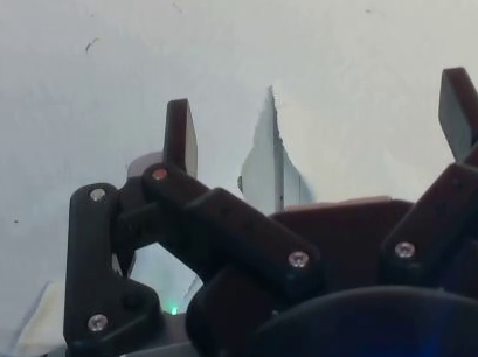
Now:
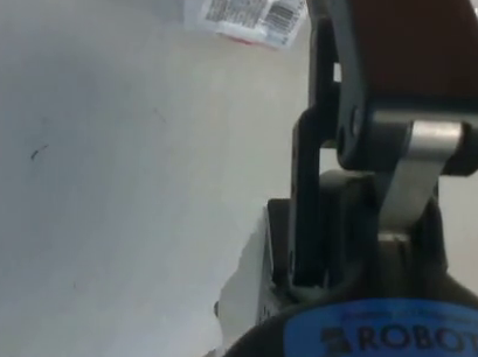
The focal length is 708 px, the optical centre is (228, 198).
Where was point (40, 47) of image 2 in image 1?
out of view
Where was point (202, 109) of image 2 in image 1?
[209, 0]
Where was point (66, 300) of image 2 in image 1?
[120, 179]
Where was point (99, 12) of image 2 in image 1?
out of view
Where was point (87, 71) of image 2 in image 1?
out of view
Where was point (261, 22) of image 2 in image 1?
out of view
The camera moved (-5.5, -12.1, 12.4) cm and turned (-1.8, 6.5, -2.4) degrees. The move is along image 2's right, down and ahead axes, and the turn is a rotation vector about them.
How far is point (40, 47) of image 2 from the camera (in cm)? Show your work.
In image 1: out of view, so can't triangulate
Depth by eye ≈ 39.2 cm
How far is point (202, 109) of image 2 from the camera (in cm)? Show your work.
In image 1: (209, 0)
Lens distortion: small
Corrected for the turn = (209, 0) rotated by (1.8, -6.5, 2.4) degrees = (136, -28)
Disparity in y = -28 - 109 = -137 px
Pixels from centre = -28 - 198 = -226 px
Depth = (focal length × move down - pixels from centre × move ahead) / disparity = (708 × (-12.1) - (-226) × 12.4) / (-137) = (-8566.8 - (-2802.4)) / (-137) = -5764.4 / (-137) = 42.1 cm
